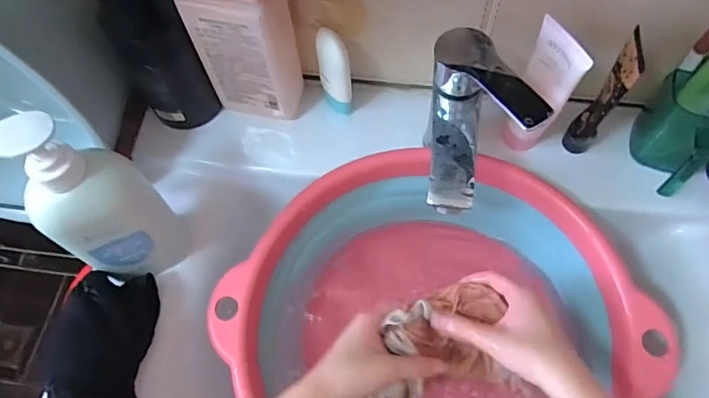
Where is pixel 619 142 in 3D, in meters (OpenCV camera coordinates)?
(0.292, -0.063, 0.559)

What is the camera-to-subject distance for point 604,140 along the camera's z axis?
22.33 inches

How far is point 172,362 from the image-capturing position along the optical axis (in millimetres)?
505

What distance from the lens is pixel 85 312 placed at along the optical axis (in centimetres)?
45.7

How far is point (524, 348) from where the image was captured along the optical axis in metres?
0.40

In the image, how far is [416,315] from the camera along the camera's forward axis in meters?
0.44

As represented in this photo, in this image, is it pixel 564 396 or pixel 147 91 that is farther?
pixel 147 91

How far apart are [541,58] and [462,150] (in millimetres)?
121

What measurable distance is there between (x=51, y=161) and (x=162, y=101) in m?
0.20

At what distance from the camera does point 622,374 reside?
43.9 centimetres

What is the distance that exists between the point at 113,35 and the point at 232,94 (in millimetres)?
127

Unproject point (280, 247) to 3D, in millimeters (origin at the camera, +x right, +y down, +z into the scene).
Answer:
(-75, 49, 511)

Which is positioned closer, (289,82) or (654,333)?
(654,333)

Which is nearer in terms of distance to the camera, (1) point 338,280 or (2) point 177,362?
(2) point 177,362

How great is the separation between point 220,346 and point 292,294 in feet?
0.31

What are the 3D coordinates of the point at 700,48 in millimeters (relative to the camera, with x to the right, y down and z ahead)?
(315, -137, 461)

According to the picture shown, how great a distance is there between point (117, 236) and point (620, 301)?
44.9 centimetres

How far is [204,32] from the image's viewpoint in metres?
0.47

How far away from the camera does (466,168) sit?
1.401 feet

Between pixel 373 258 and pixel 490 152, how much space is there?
187 millimetres

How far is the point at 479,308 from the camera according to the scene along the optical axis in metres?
0.45

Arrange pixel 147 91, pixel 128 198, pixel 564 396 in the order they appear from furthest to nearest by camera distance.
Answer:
pixel 147 91 → pixel 128 198 → pixel 564 396

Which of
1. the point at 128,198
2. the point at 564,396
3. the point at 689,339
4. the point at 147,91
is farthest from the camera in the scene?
the point at 147,91
